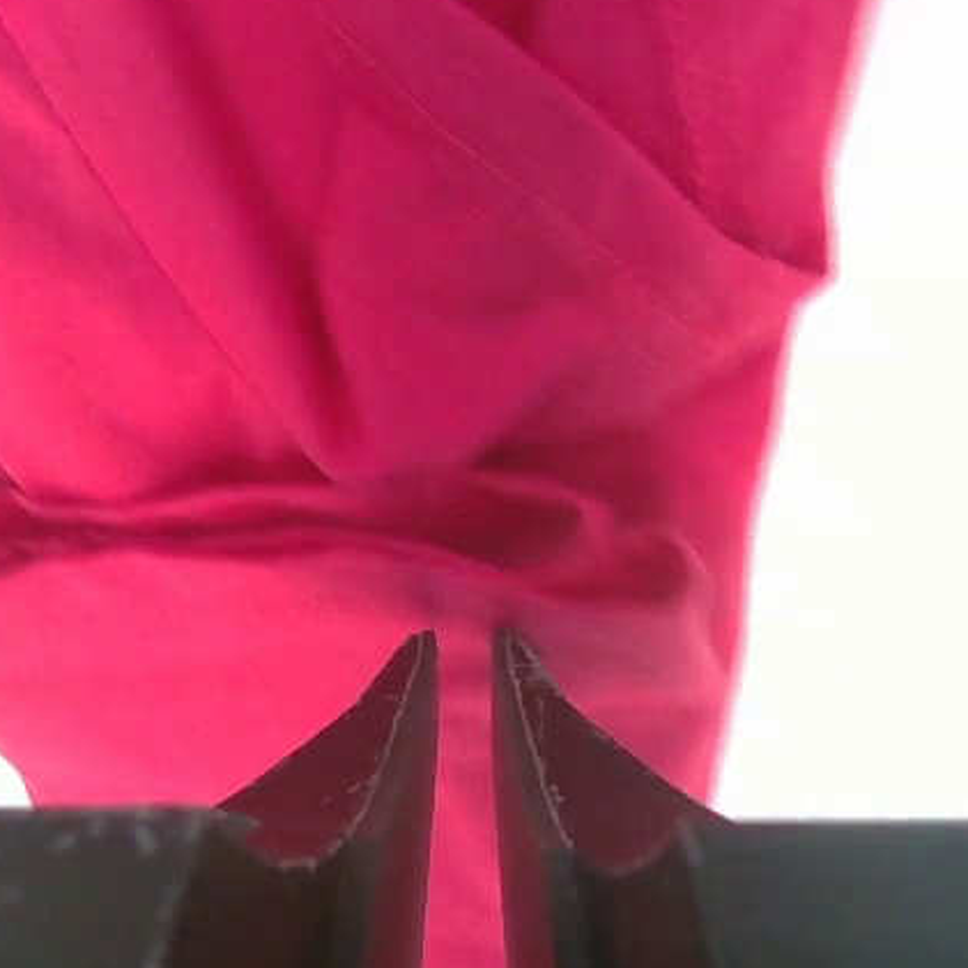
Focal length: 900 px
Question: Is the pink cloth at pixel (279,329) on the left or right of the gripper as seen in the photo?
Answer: left

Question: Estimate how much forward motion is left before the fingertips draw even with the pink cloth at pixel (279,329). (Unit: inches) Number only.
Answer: 1.4

